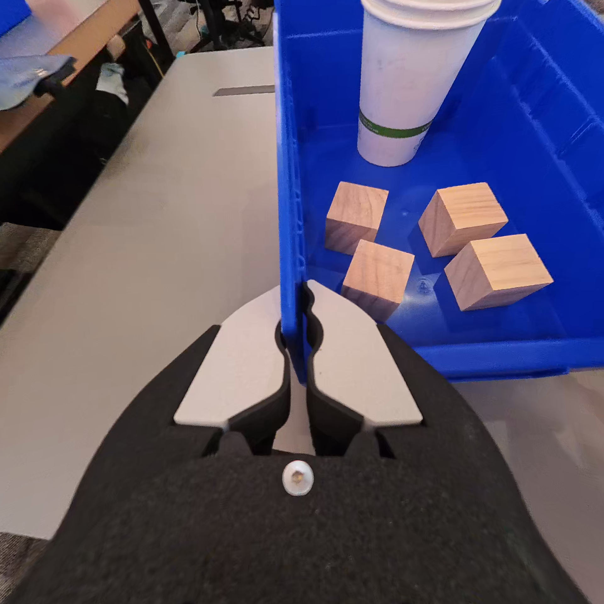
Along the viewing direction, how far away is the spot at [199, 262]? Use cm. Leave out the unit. 27.2
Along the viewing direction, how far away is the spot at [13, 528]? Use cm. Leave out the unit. 17.8
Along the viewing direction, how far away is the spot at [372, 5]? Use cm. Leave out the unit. 16.4
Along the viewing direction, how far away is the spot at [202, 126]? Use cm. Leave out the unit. 39.4
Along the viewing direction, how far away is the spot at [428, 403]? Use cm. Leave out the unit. 6.7
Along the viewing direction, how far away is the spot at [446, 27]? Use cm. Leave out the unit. 15.3
